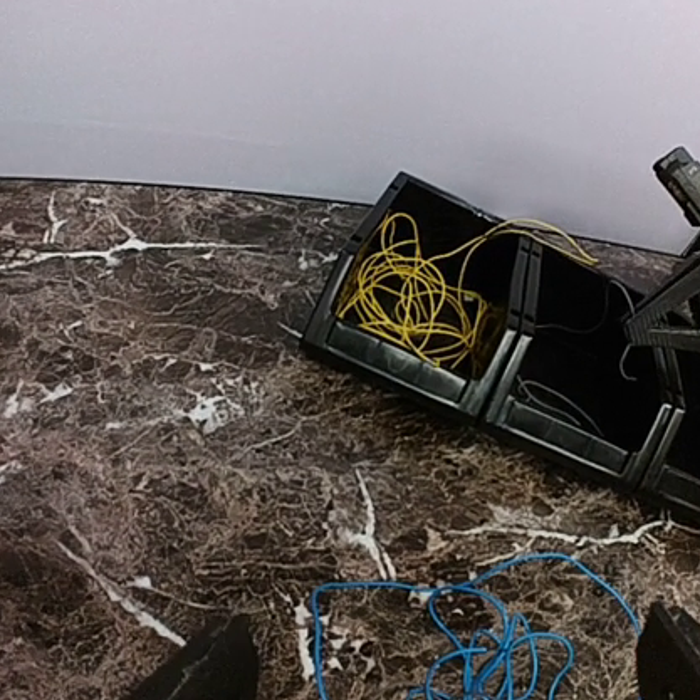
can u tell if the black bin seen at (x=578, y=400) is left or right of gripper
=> Right
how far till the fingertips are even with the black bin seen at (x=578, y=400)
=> 338 mm
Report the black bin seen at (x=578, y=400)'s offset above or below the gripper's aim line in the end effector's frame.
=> 141 mm down
